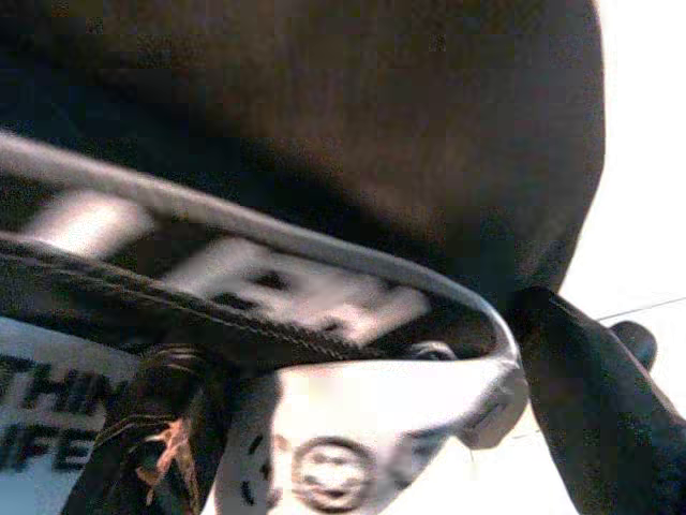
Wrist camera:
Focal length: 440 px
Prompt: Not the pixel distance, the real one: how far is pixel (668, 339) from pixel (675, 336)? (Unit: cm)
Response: 0.9 cm

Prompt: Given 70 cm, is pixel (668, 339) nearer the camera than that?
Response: yes

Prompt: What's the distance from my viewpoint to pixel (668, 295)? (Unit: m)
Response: 0.547 m

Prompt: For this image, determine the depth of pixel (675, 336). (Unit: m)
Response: 0.534 m

